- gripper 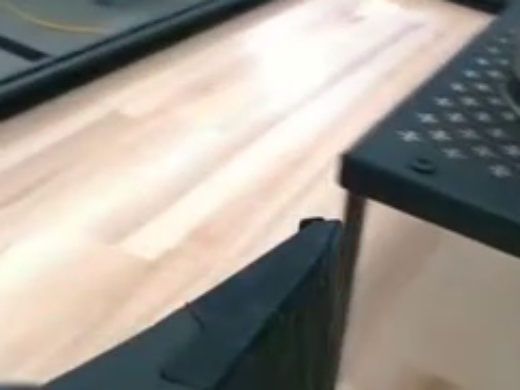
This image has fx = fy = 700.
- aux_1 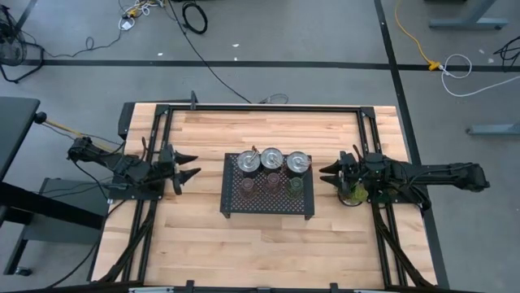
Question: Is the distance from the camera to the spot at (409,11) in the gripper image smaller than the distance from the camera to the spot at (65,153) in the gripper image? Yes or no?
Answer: No

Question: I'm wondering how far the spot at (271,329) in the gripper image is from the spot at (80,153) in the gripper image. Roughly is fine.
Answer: 39 cm

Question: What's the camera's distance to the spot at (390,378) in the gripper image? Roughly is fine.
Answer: 32 cm

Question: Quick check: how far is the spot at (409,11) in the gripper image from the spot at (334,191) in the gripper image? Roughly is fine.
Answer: 35 cm

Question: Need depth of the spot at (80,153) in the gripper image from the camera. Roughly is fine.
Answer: 45 cm

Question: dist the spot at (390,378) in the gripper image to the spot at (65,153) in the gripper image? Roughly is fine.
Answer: 24 cm

